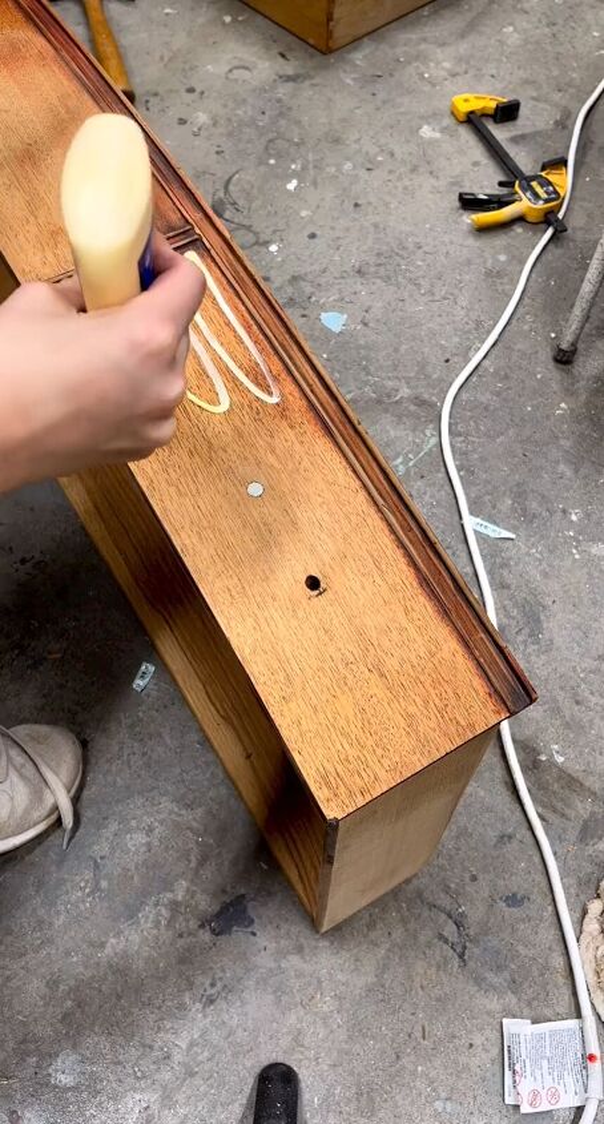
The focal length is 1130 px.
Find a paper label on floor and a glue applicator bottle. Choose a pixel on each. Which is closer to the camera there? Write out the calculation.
Paper label on floor: pixel (544, 1064), depth: about 114.7 cm
Glue applicator bottle: pixel (109, 209), depth: about 74.2 cm
Comparison: 74.2 < 114.7
Closer: glue applicator bottle
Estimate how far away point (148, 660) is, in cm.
137.5
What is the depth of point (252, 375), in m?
1.02
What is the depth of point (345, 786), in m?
0.85
